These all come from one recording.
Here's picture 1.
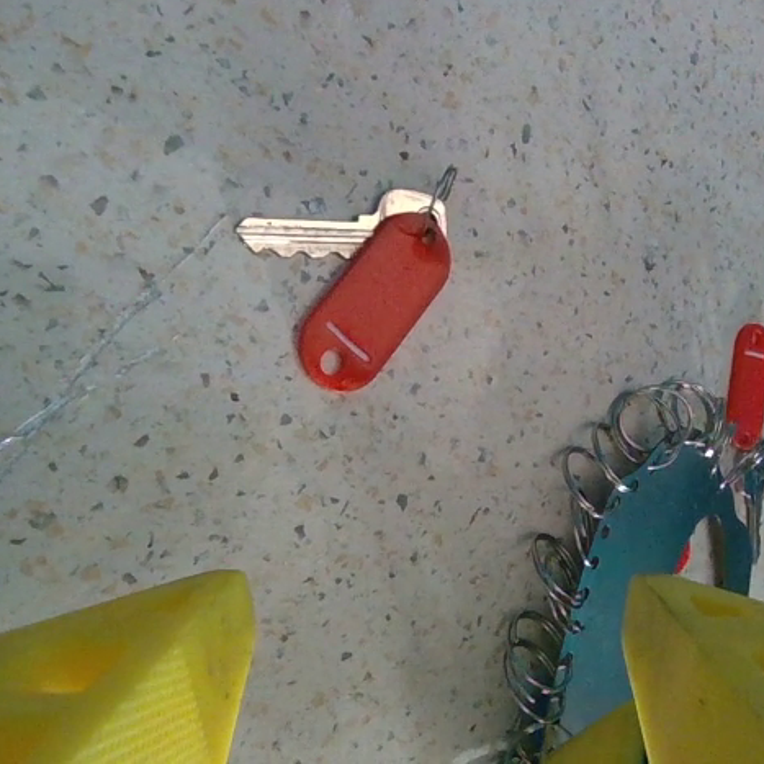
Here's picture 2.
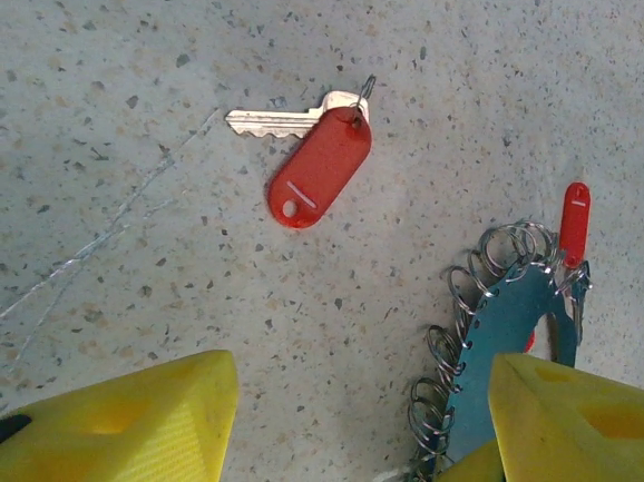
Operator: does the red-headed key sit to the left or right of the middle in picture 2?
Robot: Right.
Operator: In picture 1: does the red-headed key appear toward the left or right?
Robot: Right.
